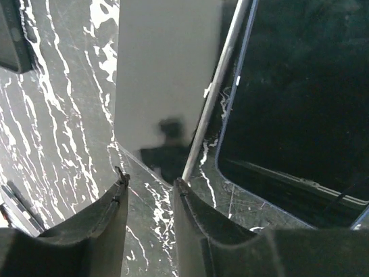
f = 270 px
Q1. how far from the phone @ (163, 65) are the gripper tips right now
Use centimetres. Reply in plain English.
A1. From the fingertips, the distance to the phone @ (163, 65) comes to 6.9 centimeters.

